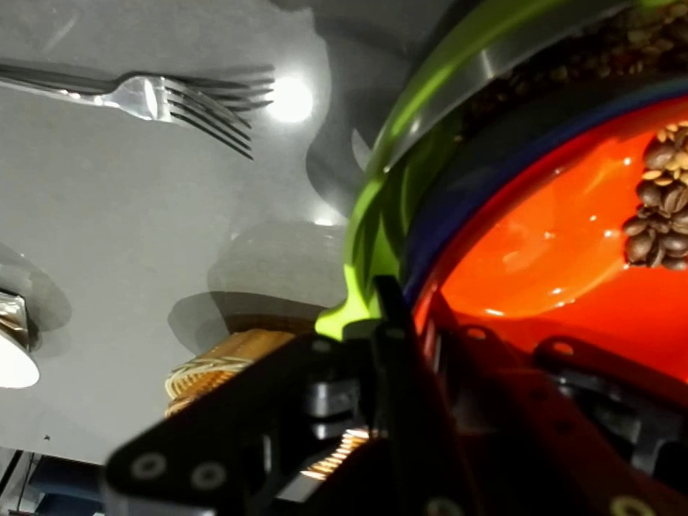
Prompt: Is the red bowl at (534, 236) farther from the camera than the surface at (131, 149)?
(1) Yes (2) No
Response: 2

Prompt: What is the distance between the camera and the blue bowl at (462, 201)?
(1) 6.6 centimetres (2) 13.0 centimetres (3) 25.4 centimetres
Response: 2

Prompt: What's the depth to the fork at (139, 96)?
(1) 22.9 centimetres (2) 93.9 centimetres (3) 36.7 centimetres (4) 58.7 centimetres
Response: 1

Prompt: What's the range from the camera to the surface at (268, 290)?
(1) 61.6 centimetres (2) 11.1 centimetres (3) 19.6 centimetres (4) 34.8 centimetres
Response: 4

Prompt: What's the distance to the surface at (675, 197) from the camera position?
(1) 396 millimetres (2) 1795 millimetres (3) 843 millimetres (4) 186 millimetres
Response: 4

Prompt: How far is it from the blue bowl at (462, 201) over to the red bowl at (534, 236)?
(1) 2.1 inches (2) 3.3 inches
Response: 2

